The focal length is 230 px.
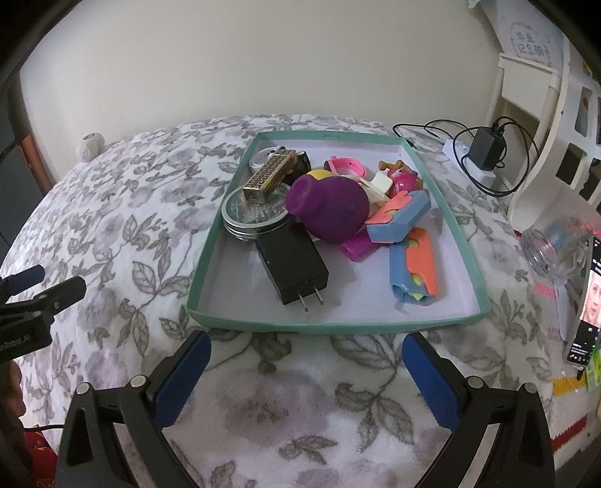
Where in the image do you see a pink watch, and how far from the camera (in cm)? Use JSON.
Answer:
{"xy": [344, 165], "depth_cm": 28.1}

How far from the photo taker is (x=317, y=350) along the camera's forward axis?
6.13 inches

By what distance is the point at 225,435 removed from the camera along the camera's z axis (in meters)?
0.118

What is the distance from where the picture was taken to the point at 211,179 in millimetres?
287

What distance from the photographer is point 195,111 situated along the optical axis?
476 mm

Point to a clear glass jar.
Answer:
[556,248]

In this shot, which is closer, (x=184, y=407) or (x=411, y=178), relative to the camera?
(x=184, y=407)

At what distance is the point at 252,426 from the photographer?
123 mm

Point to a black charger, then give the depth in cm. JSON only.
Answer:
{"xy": [291, 267], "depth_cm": 16.4}

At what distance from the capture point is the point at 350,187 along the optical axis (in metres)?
0.176

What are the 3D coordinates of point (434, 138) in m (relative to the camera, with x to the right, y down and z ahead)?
(0.274, -0.267, 0.381)

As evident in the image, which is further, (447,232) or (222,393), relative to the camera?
(447,232)

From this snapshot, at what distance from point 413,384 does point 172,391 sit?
0.494ft

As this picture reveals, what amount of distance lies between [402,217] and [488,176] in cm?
26.4

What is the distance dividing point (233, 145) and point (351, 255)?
0.984ft

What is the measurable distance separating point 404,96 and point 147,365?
0.629 m

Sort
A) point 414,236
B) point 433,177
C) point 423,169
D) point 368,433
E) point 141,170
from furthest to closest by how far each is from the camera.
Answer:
point 141,170 → point 433,177 → point 423,169 → point 414,236 → point 368,433

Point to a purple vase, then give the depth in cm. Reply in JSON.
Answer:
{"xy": [327, 207], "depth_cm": 17.0}

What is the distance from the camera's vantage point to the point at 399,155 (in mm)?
316

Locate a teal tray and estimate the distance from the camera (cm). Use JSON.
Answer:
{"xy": [338, 324], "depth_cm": 13.5}

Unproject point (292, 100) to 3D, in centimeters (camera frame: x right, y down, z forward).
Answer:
(-2.8, -38.3, 43.9)

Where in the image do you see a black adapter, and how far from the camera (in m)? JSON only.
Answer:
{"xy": [485, 148], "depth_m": 0.243}

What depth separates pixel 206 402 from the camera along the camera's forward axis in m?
0.131
